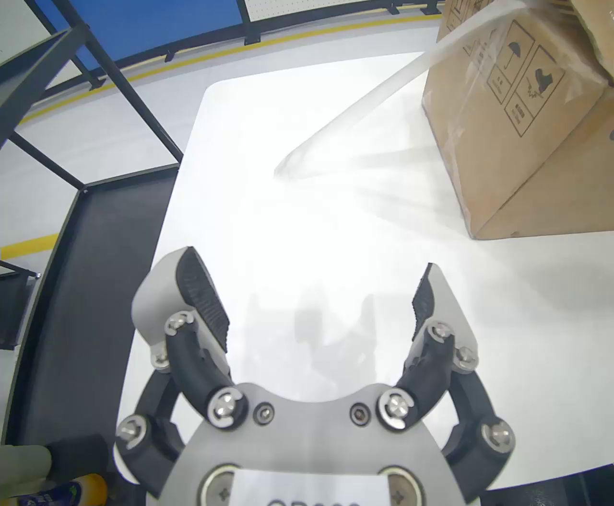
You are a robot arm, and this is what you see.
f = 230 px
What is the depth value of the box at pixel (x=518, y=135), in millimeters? 155 mm.
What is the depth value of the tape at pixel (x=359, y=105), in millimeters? 214 mm.
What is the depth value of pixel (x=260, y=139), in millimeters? 344 mm.
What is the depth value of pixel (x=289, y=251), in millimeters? 257 mm.
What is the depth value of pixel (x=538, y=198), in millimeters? 169 mm.
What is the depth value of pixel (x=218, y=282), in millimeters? 252 mm.
